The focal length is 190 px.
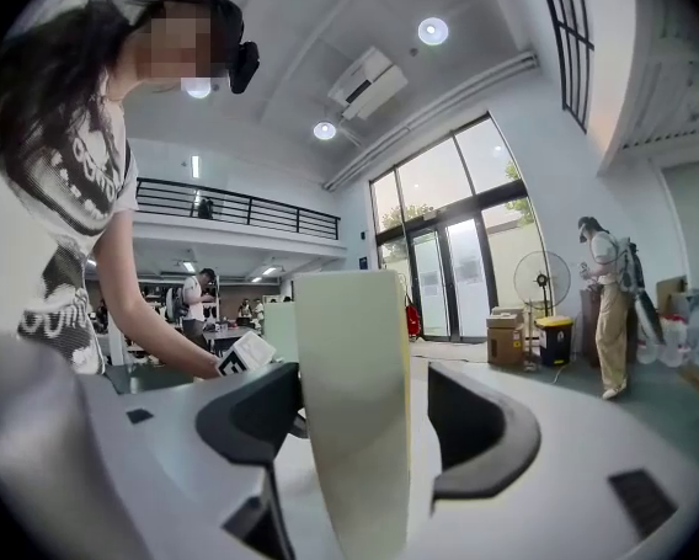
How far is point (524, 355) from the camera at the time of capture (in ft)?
5.417

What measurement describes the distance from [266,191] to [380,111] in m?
3.539

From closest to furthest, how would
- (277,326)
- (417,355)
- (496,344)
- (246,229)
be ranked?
(277,326), (496,344), (417,355), (246,229)

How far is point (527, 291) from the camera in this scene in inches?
76.24

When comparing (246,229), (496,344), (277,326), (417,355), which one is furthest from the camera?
(246,229)

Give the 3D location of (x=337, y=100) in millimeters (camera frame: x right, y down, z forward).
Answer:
(-301, -3742, 2892)

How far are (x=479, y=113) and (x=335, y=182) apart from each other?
4187mm

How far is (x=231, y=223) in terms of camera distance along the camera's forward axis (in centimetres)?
339.4

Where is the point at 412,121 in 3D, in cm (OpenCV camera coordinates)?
(132.3, -340.2, 304.0)

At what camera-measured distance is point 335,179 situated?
16.465 ft

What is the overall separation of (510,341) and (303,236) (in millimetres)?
4519

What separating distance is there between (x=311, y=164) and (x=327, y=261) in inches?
122.89

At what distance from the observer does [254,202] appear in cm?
404.2

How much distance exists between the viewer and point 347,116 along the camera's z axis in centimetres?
326.2

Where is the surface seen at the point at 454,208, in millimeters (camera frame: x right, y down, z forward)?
(2026, -1372, 3096)

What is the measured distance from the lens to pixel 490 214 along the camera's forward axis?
264.1cm

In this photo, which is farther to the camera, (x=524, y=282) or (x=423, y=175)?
(x=423, y=175)

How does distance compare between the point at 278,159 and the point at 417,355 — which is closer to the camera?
the point at 417,355

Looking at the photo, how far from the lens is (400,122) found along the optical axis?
317.2cm

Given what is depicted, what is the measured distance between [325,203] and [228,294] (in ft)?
17.220

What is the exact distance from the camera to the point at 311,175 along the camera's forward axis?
5.073 metres

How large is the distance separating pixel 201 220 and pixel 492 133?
5.932 m

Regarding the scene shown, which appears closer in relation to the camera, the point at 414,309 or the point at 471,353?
the point at 471,353
